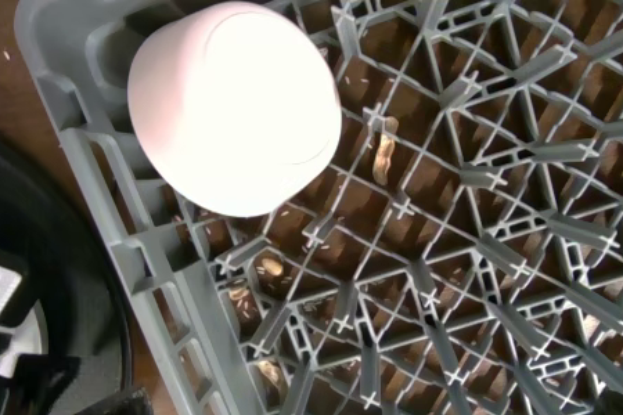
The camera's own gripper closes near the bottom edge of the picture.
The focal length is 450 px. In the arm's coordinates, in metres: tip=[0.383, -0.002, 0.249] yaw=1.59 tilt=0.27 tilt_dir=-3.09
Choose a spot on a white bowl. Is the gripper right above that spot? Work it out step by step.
White bowl: at (236, 115)
Going straight down, the gripper lands at: (370, 244)
Error right in the picture ≈ -0.067 m
Error up in the picture ≈ 0.079 m
Picture right, in the arm's axes = (cos(yaw), sin(yaw)) = (cos(1.59), sin(1.59)) = (-0.019, 1.000)
Picture up, in the arm's axes = (-sin(yaw), cos(yaw)) = (-1.000, -0.019)
Move = error right * picture right + error up * picture up = -0.067 * (-0.019, 1.000) + 0.079 * (-1.000, -0.019) = (-0.078, -0.069) m
Target = tip + move = (0.383, -0.002) + (-0.078, -0.069) = (0.305, -0.071) m
Distance to move = sqrt((-0.078)^2 + (-0.069)^2) = 0.104 m
Lined up (within 0.02 m)? 0.104 >= 0.02, so no
